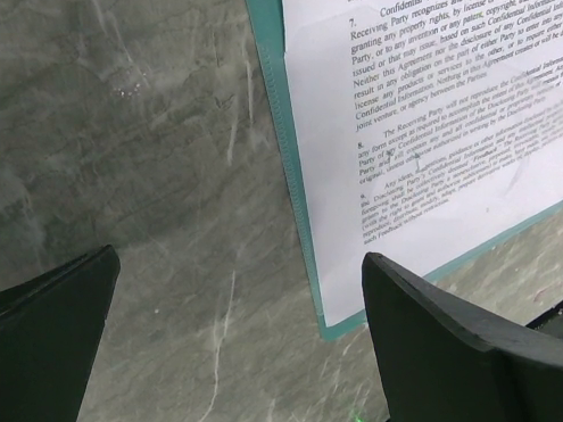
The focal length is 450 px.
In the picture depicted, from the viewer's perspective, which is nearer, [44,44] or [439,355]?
[439,355]

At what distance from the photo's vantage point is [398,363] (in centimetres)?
11.5

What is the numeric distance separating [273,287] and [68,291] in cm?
10.2

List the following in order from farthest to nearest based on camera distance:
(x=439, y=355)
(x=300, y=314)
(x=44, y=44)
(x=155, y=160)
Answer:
(x=300, y=314) → (x=155, y=160) → (x=44, y=44) → (x=439, y=355)

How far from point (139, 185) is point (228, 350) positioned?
9.7cm

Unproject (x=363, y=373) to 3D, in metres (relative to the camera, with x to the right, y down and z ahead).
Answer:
(0.050, 0.099, 0.275)

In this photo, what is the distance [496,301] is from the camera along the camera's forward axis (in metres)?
0.316

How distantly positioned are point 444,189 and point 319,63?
0.339 feet

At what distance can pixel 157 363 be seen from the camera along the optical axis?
0.612ft

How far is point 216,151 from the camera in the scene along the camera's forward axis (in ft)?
0.498

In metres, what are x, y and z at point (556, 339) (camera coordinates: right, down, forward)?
(0.049, 0.023, 0.081)

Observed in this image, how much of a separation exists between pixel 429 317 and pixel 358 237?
0.376ft

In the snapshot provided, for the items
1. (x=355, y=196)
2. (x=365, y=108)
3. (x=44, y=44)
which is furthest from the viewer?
(x=355, y=196)

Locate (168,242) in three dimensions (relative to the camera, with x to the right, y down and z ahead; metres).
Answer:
(-0.041, 0.012, 0.160)

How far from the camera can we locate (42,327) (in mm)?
97

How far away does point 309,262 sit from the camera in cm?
20.2

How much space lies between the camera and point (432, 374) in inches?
3.67

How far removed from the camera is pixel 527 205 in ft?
0.882

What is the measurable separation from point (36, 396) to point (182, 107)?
0.089m

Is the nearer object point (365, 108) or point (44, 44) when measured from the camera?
point (44, 44)

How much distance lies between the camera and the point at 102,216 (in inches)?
5.61

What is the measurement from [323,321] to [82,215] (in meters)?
0.135

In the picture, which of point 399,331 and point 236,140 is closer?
point 399,331
